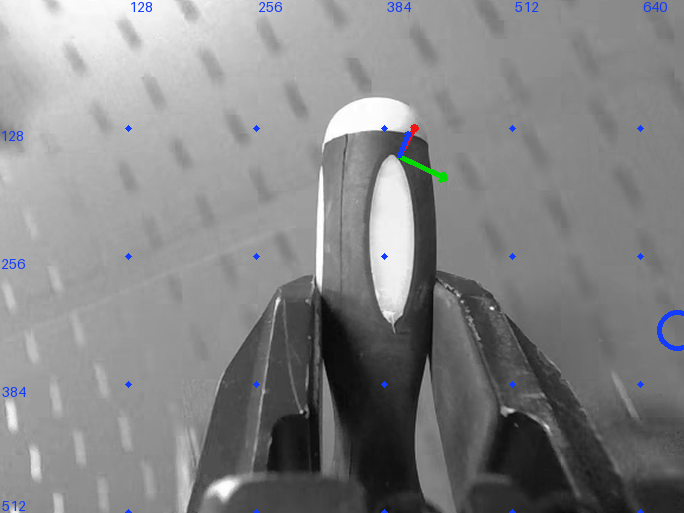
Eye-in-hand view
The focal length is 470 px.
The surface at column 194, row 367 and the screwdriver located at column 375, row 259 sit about 13 cm from each other.
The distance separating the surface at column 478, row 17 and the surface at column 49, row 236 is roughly 19 cm.
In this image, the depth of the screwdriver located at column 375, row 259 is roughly 9 cm.
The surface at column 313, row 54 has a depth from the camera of 17 cm.
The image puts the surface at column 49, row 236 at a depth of 19 cm.
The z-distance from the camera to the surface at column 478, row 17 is 16 cm.
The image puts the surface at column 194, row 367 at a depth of 19 cm.
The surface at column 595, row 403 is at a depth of 17 cm.
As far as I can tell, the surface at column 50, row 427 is 20 cm from the camera.
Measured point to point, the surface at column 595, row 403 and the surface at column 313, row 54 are 17 cm apart.
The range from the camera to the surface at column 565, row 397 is 6 cm.
